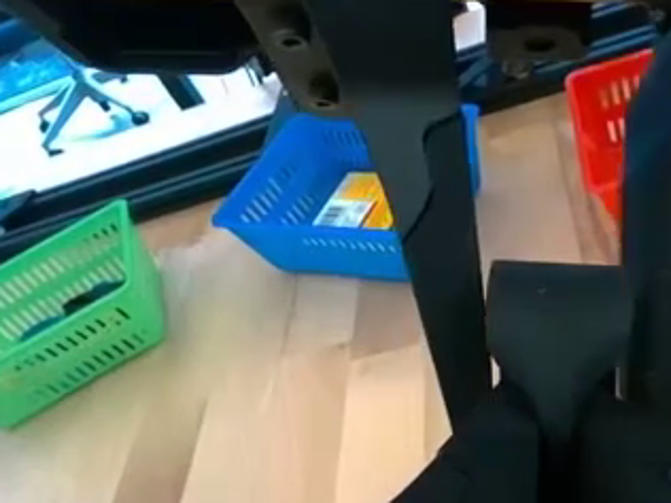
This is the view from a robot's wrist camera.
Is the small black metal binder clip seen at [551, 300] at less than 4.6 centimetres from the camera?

no

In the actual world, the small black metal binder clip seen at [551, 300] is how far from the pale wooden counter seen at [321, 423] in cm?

30.0 centimetres

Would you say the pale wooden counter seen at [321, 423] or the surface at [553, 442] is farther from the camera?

the pale wooden counter seen at [321, 423]

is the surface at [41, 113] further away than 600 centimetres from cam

no

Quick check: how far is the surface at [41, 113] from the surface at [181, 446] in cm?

328.2 centimetres

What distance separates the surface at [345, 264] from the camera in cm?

43.7 centimetres

